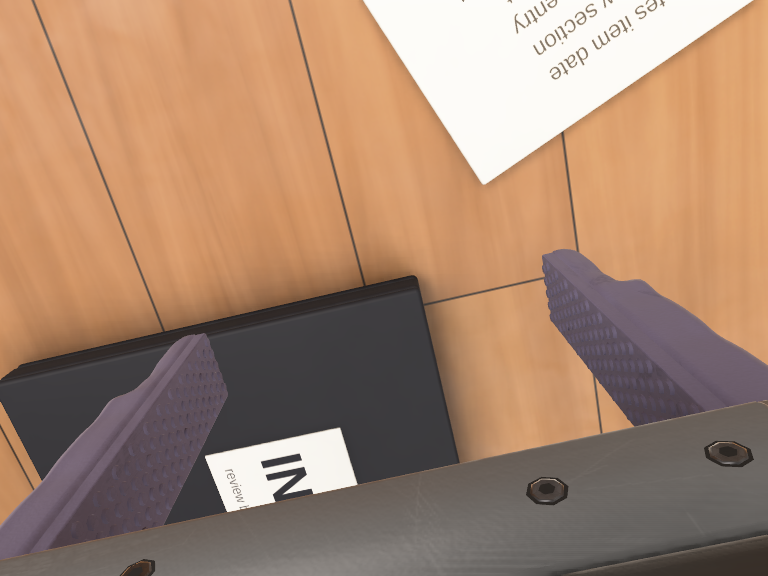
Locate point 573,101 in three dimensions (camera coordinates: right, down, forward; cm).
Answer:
(9.6, -9.4, 28.4)

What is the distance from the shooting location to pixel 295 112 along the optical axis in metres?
0.288

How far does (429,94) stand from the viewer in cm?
28.3

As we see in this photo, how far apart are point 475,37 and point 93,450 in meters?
0.244

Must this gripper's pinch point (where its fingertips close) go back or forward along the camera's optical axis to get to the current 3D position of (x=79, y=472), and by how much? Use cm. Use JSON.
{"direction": "back", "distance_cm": 6.9}

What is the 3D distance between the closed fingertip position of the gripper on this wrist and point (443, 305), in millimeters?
142

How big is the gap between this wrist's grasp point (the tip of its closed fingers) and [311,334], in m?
0.119

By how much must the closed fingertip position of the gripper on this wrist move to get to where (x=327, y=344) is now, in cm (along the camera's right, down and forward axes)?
(-2.9, 1.7, 11.5)

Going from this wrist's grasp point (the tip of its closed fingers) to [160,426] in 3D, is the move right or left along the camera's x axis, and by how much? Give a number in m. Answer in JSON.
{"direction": "left", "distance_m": 0.054}

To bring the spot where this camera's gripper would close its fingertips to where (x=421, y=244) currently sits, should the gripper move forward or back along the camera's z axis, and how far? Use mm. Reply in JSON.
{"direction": "forward", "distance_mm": 125}

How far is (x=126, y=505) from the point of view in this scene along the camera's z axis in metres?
0.121

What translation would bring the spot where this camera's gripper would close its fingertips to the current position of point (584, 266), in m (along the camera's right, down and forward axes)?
(0.058, -0.019, -0.027)

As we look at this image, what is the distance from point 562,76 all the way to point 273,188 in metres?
0.158

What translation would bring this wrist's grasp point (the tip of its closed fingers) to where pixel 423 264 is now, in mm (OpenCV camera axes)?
(24, -26, 129)

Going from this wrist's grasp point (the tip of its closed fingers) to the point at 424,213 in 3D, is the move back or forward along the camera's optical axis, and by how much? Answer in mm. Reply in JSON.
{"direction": "forward", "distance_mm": 120}

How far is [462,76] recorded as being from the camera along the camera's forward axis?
0.918ft

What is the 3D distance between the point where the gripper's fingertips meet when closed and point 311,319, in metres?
0.116

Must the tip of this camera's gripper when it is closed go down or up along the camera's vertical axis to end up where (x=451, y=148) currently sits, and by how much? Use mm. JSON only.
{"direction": "up", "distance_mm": 86}

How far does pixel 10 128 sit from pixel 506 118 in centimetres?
25.4

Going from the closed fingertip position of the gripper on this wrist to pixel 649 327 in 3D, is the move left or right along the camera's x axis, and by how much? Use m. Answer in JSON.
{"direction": "right", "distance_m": 0.056}
